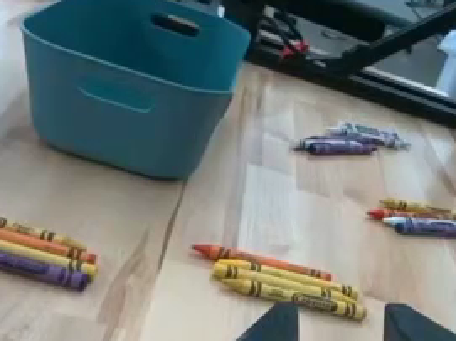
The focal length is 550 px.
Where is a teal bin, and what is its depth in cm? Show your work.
Pixel: (115, 73)
Edge pixels: (24, 45), (224, 111)
Apparent size = sqrt((224 - 24)^2 + (111 - 45)^2) = 211 px
Actual size: about 12.9 cm
Depth = focal length * actual size / apparent size = 550 * 12.9 / 211 = 33.6 cm
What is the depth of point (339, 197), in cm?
46.7
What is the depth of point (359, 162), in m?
0.547
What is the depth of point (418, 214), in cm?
48.2
